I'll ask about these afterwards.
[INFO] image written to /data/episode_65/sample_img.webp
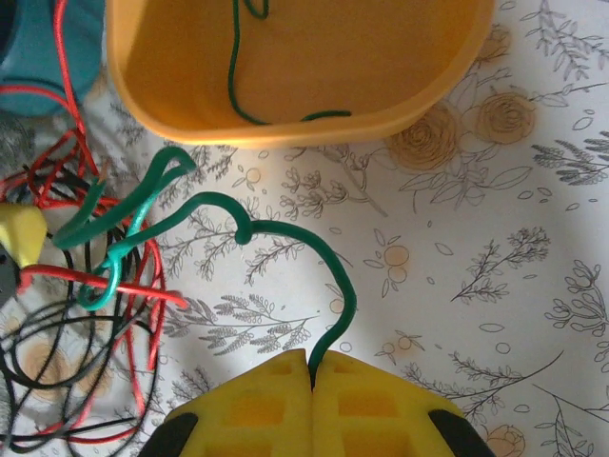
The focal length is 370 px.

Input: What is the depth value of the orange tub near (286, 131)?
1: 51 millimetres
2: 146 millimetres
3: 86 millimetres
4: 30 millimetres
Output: 2
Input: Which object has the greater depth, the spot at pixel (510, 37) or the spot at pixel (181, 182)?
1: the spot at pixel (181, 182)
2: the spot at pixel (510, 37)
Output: 1
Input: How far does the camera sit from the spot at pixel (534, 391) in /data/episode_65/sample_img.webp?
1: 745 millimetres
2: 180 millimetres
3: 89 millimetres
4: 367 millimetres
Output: 2
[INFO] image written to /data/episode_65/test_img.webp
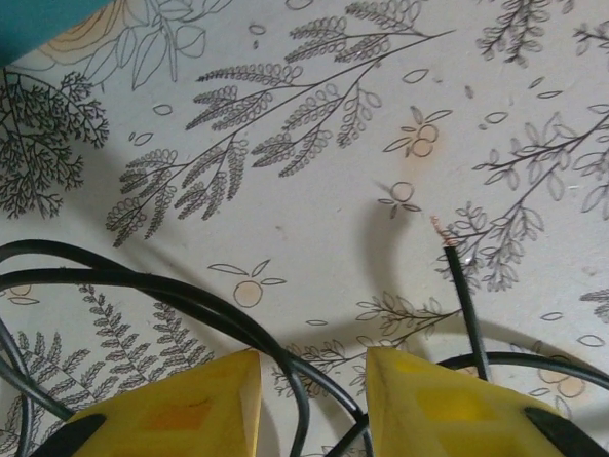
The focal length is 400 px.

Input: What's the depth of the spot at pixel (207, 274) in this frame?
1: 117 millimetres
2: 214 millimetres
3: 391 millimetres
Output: 1
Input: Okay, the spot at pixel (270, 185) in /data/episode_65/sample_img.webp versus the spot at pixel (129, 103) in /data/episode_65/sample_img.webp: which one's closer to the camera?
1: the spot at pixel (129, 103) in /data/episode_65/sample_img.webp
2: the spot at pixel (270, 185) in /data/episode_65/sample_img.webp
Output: 1
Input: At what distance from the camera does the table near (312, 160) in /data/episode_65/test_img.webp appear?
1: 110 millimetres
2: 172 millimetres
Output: 1
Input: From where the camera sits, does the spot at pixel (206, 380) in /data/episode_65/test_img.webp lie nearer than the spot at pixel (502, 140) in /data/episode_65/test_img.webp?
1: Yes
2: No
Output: 1
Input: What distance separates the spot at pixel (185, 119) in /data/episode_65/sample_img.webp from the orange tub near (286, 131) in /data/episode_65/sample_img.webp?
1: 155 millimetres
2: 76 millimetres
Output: 2
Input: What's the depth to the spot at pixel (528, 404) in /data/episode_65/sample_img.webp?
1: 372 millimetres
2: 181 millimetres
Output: 2
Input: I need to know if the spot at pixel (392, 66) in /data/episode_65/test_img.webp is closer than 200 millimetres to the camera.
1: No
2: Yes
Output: 2
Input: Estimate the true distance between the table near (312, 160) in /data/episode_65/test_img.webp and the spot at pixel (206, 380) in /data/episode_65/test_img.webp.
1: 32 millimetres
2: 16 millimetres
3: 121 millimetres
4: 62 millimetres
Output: 4
